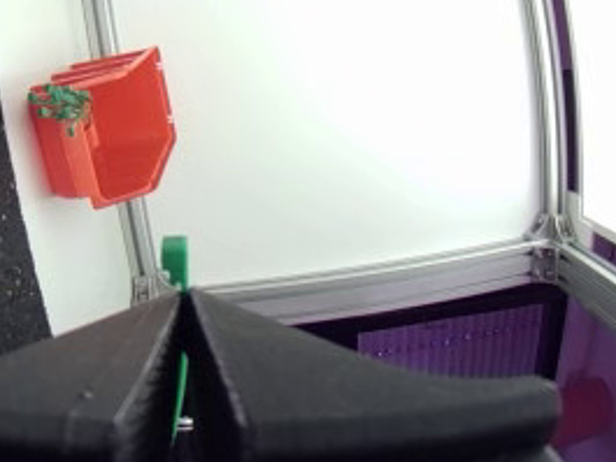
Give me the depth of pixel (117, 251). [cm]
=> 79.9
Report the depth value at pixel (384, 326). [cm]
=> 278.7
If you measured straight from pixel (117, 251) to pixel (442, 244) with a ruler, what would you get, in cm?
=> 56.2
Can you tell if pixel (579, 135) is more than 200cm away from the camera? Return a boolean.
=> False
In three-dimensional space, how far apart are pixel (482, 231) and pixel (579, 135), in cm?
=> 24.7
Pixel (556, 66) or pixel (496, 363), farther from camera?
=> pixel (496, 363)
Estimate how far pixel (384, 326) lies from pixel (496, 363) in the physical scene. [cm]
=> 80.8
